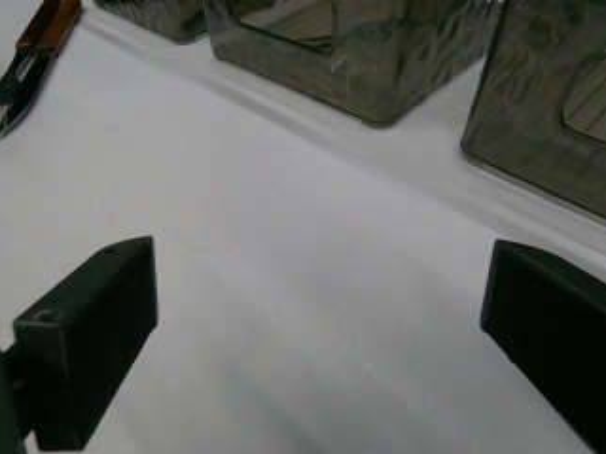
In terms of distance from the camera, does pixel [8, 207] exceed pixel [525, 76]? Yes or no?

Yes

In terms of distance from the camera, does pixel [502, 176] exceed pixel [201, 422]? Yes or no?

Yes

Could you estimate how far pixel [360, 297] is from the camera? Reply in plain English.

Pixel [360, 297] has a depth from the camera of 15 cm.

how much farther is pixel [209, 131] compared to pixel [375, 243]
Reply in plain English.

The range offset of pixel [209, 131] beyond pixel [375, 243] is 6 cm.

How far is pixel [201, 422] to pixel [8, 207]? Reply in plain English.

The Euclidean distance from pixel [201, 422] to pixel [8, 207] measures 15 cm.

